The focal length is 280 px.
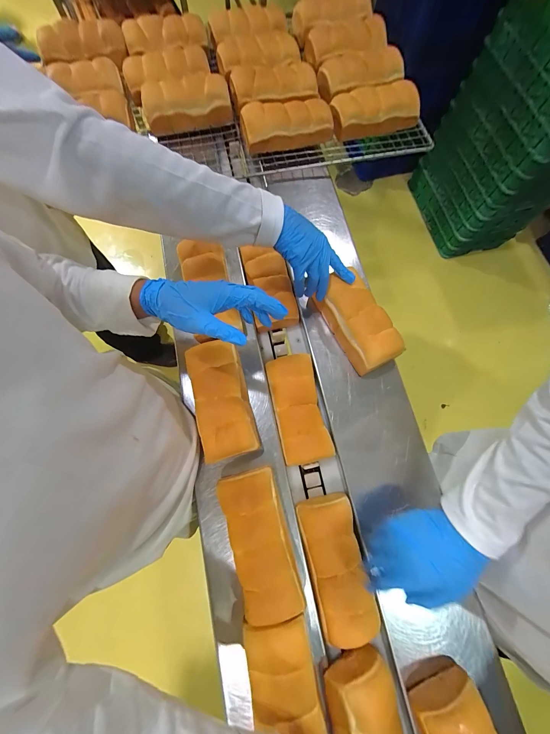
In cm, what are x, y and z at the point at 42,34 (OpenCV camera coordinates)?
(-51.7, -73.7, 61.7)

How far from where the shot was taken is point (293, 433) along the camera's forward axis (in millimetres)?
477

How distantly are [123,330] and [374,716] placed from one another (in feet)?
1.974

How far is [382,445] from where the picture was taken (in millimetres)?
791

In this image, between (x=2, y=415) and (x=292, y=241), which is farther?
(x=292, y=241)

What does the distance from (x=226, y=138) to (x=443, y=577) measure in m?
0.930

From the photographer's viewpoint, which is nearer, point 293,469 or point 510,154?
point 293,469

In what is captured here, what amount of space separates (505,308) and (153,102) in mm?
1909

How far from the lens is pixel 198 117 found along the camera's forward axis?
63.8 centimetres

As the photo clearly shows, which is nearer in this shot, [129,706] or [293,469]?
[129,706]

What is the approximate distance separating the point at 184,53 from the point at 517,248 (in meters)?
1.896

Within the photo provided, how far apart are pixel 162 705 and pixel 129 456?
25.0 centimetres

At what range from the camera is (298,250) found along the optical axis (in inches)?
17.48

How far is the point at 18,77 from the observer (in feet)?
0.883

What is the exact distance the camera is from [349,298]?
50.4 centimetres

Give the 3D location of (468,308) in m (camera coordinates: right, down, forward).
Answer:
(1.181, -0.355, 1.692)

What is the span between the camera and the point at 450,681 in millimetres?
397

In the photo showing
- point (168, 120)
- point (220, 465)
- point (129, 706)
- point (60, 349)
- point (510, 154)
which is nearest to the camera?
point (60, 349)

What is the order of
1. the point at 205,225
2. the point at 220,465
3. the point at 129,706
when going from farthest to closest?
the point at 220,465 → the point at 205,225 → the point at 129,706

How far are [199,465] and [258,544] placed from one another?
0.151 metres

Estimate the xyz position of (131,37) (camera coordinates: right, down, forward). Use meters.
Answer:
(-0.334, -0.766, 0.646)

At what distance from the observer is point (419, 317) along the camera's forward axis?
179.9cm

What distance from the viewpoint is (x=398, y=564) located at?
0.345 metres
